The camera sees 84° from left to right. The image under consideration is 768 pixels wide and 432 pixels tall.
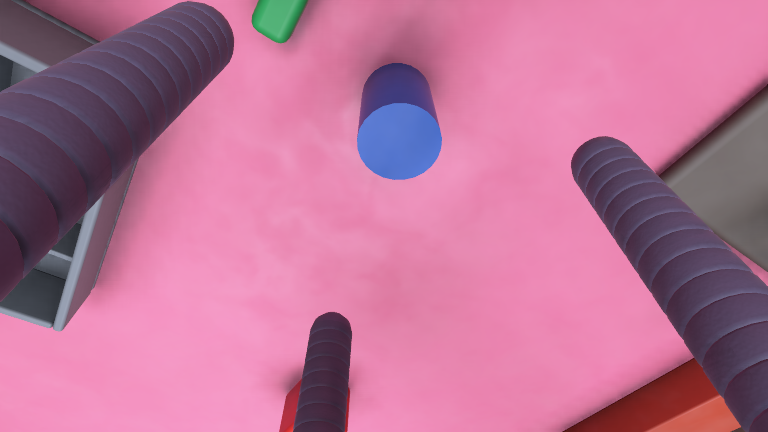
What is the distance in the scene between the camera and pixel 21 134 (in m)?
0.047

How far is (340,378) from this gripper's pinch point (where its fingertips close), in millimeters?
68

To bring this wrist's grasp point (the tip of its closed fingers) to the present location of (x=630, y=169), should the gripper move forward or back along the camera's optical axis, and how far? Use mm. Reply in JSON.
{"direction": "back", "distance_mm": 33}

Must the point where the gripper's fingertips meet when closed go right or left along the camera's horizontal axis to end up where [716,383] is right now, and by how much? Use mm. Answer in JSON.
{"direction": "right", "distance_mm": 57}

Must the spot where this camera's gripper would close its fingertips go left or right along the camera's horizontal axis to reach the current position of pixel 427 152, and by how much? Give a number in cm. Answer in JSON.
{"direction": "right", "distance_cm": 2.0}

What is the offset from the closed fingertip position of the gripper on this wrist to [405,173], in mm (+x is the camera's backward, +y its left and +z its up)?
(-49, -10, 10)

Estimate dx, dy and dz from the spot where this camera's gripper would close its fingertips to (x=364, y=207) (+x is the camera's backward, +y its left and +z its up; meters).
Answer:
(-0.123, 0.011, -0.003)

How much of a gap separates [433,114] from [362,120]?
0.030 metres

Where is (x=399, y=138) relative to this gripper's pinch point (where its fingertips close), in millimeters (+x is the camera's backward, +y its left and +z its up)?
(-38, -7, 24)

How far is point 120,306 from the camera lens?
1.043 ft

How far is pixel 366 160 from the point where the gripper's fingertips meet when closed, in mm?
48

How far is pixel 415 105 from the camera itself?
17.1cm

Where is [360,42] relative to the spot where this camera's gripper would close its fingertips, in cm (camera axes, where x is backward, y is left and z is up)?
(-6.5, 1.0, 7.5)

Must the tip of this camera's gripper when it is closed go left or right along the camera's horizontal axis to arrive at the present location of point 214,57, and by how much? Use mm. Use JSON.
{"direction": "left", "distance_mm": 36}

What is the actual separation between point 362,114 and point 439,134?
0.035 meters

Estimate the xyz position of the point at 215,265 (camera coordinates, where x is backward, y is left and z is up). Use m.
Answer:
(-0.293, 0.116, -0.034)

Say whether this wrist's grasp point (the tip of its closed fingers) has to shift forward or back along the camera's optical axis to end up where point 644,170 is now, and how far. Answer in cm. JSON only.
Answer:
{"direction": "back", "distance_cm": 3.4}

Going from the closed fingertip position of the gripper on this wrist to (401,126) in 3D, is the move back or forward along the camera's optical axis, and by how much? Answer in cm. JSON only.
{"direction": "forward", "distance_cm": 3.5}

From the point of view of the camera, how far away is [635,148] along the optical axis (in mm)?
240

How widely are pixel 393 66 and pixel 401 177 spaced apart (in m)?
0.058
